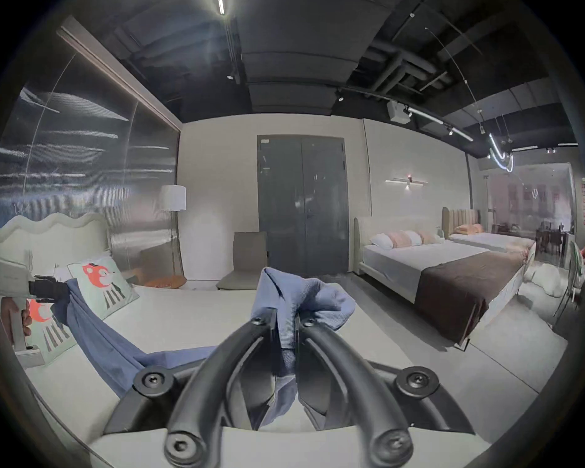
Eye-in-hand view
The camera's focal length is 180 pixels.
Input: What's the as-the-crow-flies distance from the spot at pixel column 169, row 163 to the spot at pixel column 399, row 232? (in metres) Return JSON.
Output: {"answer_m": 3.80}
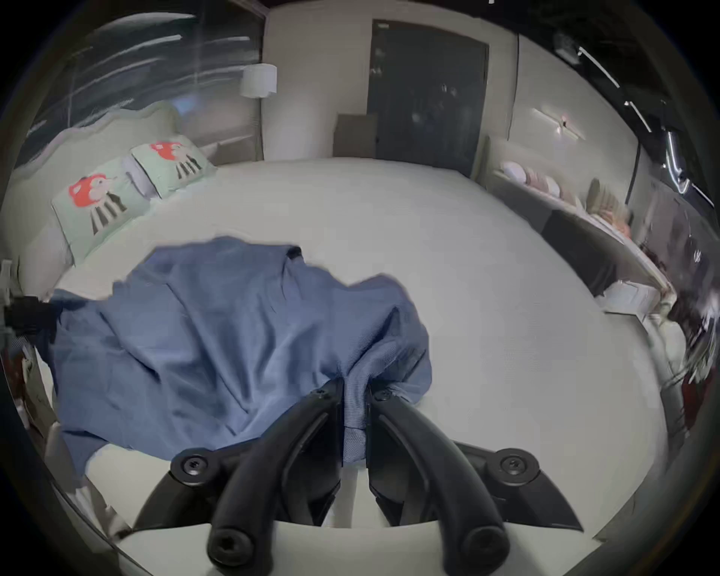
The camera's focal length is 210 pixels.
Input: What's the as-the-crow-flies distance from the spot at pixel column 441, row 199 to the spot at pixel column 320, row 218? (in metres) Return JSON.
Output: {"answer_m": 0.43}
